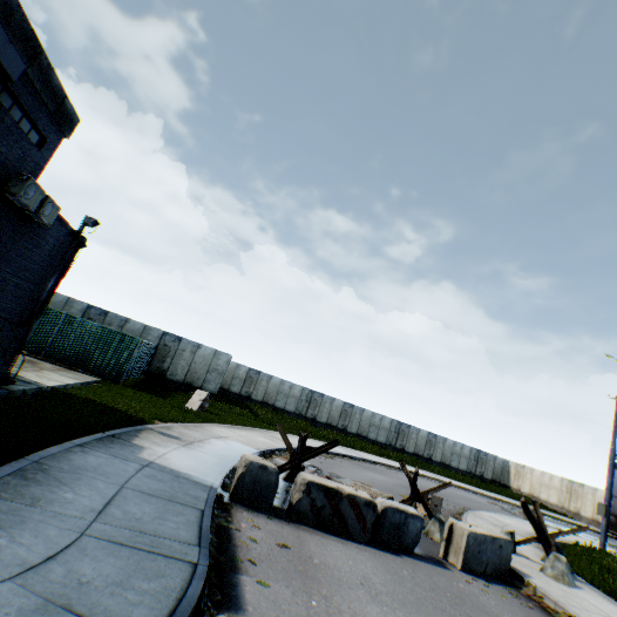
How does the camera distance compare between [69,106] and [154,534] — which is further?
[69,106]

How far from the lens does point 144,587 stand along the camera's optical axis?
12.8 feet

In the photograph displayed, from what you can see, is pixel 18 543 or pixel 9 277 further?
pixel 9 277

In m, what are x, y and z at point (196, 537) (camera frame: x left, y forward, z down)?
(1.51, 5.34, 3.13)

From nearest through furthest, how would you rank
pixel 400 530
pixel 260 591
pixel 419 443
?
pixel 260 591 → pixel 400 530 → pixel 419 443

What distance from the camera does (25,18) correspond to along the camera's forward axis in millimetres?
7262

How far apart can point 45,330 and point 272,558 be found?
702 inches

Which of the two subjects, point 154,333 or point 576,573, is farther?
point 154,333

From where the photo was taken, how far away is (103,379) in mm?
18942

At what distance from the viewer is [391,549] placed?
8.33 m

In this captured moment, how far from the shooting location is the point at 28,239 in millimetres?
10610

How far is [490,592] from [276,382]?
32.9 metres

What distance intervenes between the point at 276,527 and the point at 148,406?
9.54 m

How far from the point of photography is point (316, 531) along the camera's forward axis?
785 centimetres

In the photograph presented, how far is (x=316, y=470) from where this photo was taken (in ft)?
48.9

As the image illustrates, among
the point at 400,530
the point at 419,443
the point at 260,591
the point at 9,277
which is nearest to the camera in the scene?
the point at 260,591

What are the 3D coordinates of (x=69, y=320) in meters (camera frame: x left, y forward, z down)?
(11.61, 19.11, 0.58)

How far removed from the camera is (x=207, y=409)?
2040 centimetres

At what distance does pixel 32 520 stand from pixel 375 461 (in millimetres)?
23198

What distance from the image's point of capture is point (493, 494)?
3117cm

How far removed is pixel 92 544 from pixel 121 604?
3.48 feet

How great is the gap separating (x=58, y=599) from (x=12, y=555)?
78cm

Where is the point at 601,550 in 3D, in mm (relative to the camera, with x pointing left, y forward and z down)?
(-12975, 16220, 10690)
